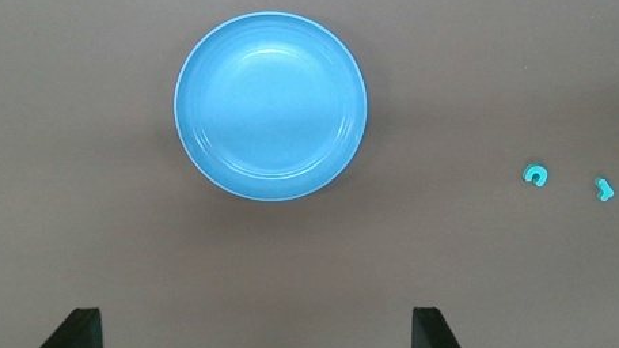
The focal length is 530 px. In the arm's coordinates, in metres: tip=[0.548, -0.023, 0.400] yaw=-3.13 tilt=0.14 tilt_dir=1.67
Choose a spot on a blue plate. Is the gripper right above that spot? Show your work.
Blue plate: pixel (270, 93)
Where the gripper would land: (276, 92)
Gap right in the image ≈ -0.006 m
Gap up in the image ≈ 0.000 m
Image right, in the arm's axes = (cos(yaw), sin(yaw)) = (cos(-3.13), sin(-3.13)) = (-1.000, -0.012)
Image up, in the arm's axes = (-sin(yaw), cos(yaw)) = (0.012, -1.000)
Move = gap right * image right + gap up * image up = -0.006 * (-1.000, -0.012) + 0.000 * (0.012, -1.000) = (0.006, 0.000) m
Target = tip + move = (0.548, -0.023) + (0.006, 0.000) = (0.554, -0.023) m
Length of the move = sqrt(0.006^2 + 0.000^2) = 0.006 m
Lined up (within 0.02 m)? 0.006 < 0.02, so yes
